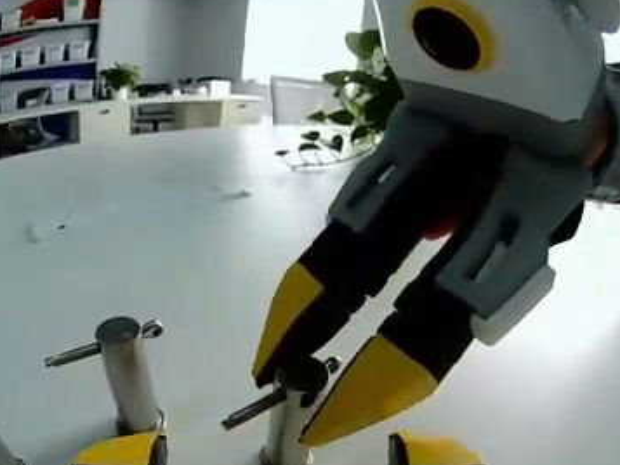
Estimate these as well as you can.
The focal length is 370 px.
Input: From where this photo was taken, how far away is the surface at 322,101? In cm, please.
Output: ~174.8cm
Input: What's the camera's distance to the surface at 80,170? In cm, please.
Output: ~56.9cm
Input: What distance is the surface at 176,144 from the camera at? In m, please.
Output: ~0.812m
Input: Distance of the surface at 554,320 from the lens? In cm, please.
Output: ~30.6cm
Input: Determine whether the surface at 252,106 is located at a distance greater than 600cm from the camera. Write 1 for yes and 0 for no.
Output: 0
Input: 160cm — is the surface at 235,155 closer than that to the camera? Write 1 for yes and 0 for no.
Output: 1
